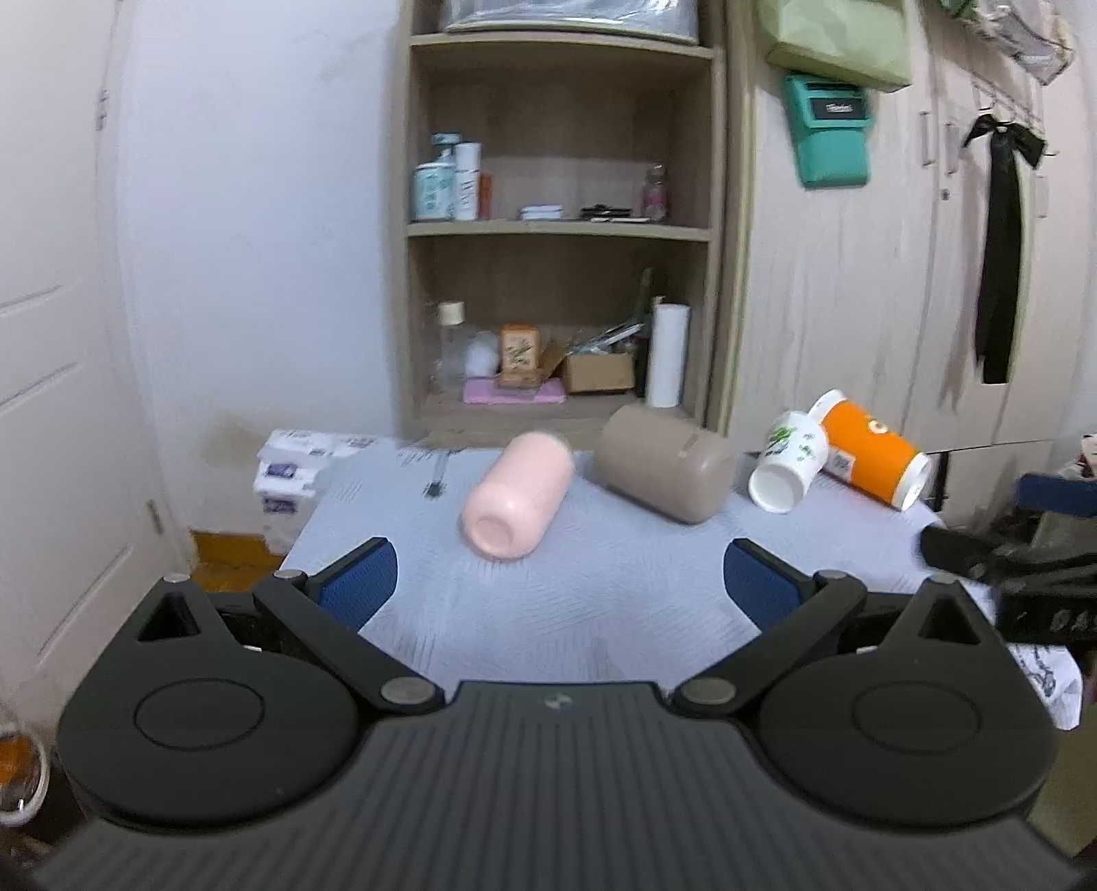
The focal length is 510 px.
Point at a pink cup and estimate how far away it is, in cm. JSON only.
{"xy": [518, 502], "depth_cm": 34.2}
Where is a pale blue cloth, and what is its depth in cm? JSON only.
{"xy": [618, 604], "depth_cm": 31.8}
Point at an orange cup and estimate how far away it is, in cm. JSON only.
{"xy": [871, 449], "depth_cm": 43.1}
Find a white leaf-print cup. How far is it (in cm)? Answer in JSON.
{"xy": [786, 461], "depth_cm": 40.4}
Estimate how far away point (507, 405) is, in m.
0.88
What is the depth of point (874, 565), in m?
0.34
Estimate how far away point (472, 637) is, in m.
0.29
